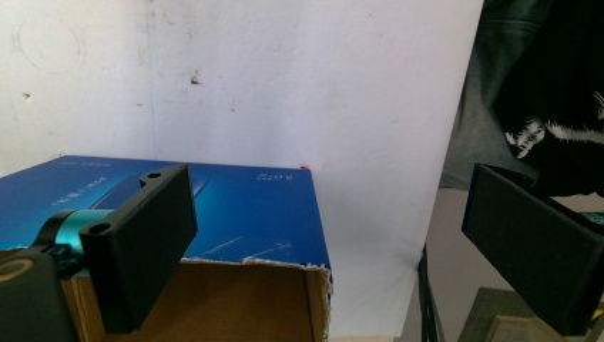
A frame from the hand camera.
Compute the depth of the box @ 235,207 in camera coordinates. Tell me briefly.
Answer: The box @ 235,207 sits about 0.223 m away.
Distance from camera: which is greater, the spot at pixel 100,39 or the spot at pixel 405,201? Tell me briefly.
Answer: Farther: the spot at pixel 405,201
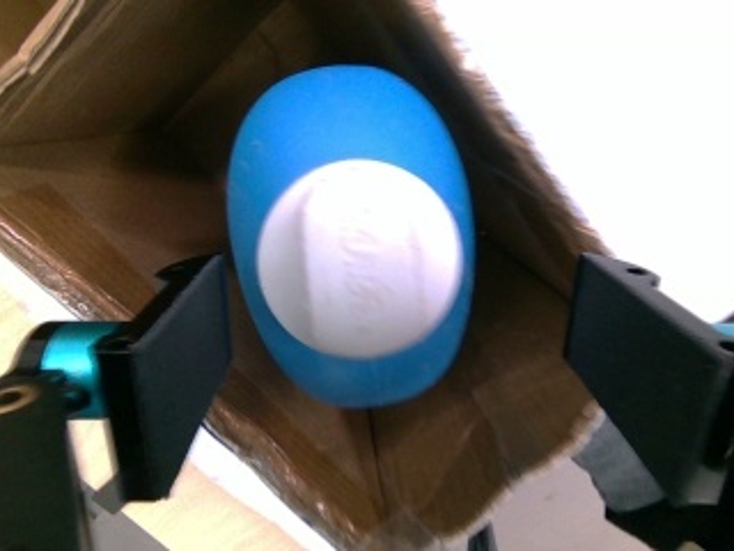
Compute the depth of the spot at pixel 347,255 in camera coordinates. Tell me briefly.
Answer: The spot at pixel 347,255 sits about 0.062 m away.
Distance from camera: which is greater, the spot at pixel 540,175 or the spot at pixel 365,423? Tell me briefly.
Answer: Farther: the spot at pixel 365,423
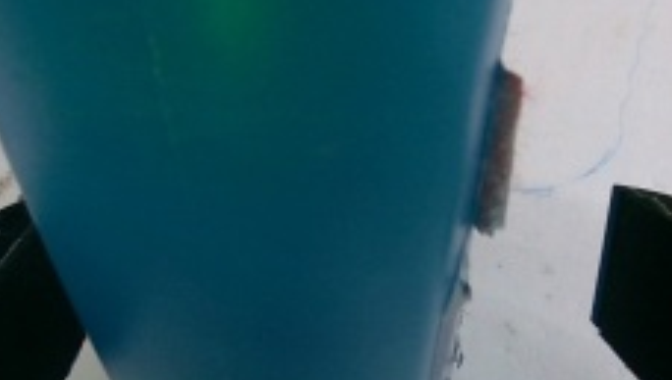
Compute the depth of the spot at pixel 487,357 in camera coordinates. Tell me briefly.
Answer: The spot at pixel 487,357 sits about 0.162 m away.
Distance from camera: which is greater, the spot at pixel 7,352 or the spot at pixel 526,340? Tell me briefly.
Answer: Farther: the spot at pixel 526,340
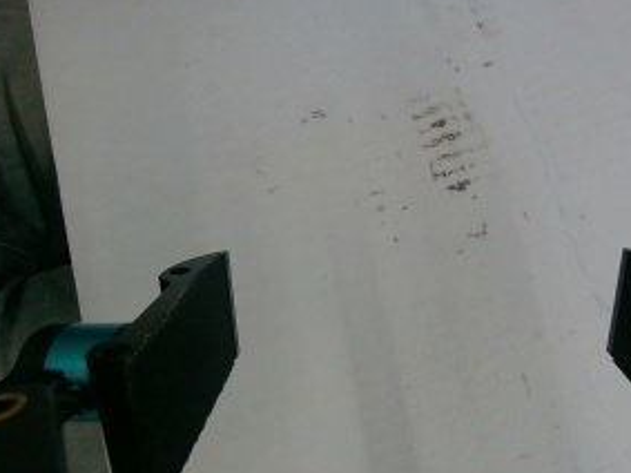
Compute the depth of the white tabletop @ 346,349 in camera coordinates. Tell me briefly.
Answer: The white tabletop @ 346,349 sits about 0.287 m away.
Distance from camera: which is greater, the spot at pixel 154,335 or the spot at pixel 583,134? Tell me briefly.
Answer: Farther: the spot at pixel 583,134
